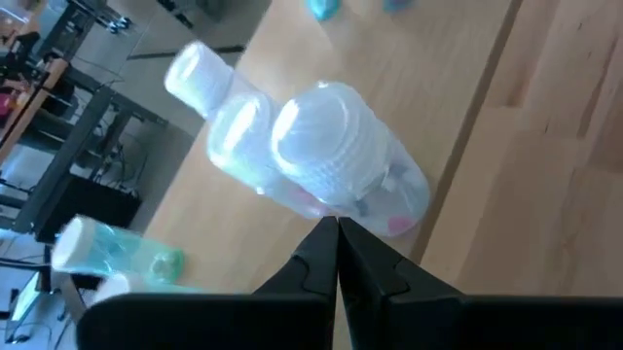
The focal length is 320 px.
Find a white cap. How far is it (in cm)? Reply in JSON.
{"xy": [200, 74], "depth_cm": 16.5}
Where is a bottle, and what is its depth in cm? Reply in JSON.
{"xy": [341, 155], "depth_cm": 9.9}
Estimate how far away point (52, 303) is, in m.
2.604
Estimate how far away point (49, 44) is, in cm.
383.1
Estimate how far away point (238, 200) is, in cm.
18.7
